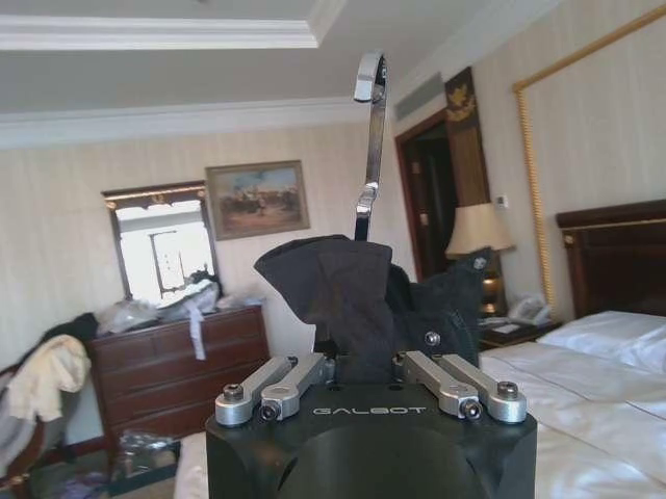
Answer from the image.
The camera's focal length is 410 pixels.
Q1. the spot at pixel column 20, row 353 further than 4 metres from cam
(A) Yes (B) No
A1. B

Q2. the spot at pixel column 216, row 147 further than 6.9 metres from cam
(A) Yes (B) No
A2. B

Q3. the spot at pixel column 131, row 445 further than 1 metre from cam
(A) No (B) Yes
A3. B

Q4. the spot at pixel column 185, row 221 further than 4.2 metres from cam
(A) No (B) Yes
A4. A

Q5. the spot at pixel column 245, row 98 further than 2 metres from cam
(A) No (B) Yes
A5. B

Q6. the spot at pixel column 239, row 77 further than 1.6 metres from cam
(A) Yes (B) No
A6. A

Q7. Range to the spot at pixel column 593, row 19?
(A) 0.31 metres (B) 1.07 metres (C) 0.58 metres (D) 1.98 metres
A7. D

